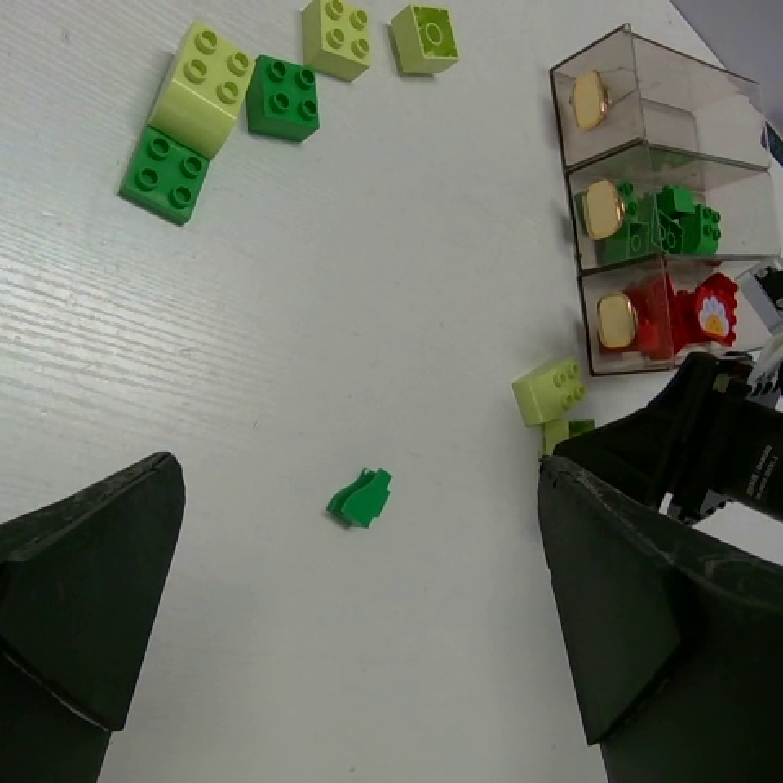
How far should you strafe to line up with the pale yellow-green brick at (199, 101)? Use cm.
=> Left: 7.6cm.
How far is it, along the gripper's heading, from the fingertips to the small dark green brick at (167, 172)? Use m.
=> 0.180m.
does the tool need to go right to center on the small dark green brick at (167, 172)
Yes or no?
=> No.
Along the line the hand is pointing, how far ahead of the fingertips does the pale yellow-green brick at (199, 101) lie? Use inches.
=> 7.7in.
